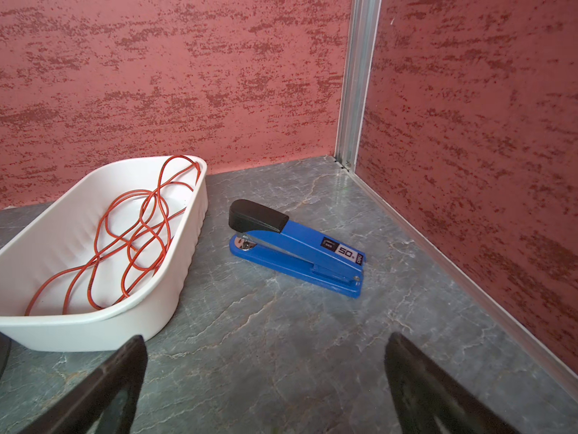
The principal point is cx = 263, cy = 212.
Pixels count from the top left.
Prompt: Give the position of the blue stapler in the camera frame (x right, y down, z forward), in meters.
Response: (0.035, 0.034, 0.237)

